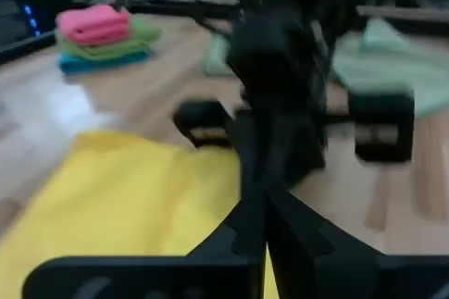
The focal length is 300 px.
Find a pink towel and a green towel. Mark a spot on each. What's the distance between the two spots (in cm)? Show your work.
Pink towel: pixel (93, 26), depth ≈ 45.0 cm
Green towel: pixel (144, 33), depth ≈ 49.4 cm
Gap across the image ≈ 6.4 cm
Depth gap = 49.4 - 45.0 = 4.4 cm
Distance = √(gap across the image² + depth gap²) = √(6.4² + 4.4²) = 7.8 cm
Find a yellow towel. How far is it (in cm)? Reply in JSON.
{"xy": [138, 196], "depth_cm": 25.4}
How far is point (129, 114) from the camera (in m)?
0.366
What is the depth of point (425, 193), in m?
0.243
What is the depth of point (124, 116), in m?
0.363
